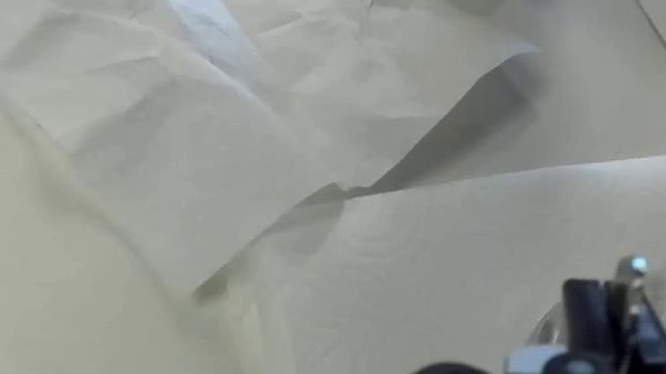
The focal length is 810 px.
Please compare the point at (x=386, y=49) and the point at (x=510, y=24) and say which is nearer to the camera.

the point at (x=386, y=49)

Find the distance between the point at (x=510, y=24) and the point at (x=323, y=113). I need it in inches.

5.6in

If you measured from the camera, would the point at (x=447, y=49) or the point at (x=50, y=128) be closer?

the point at (x=50, y=128)

